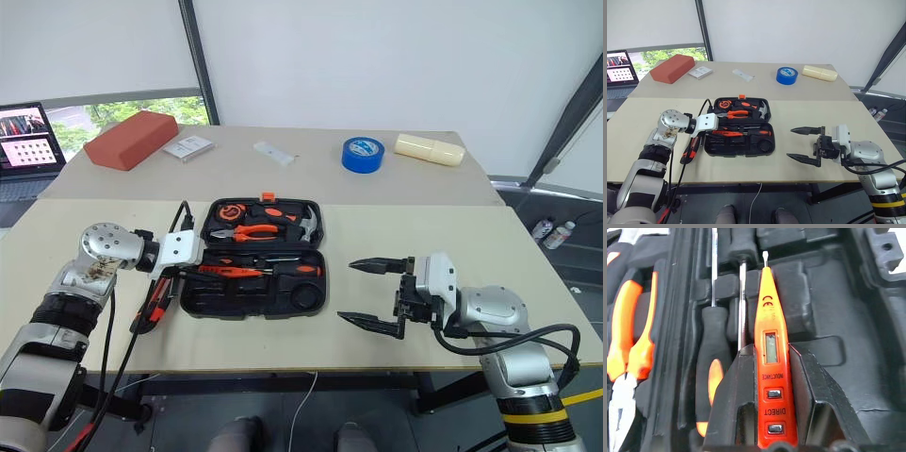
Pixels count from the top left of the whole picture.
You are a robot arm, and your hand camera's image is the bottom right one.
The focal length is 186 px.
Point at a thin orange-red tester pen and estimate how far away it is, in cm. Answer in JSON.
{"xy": [768, 353], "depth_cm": 9.1}
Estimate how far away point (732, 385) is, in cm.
6.7
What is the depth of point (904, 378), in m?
0.087
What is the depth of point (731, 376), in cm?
7.2
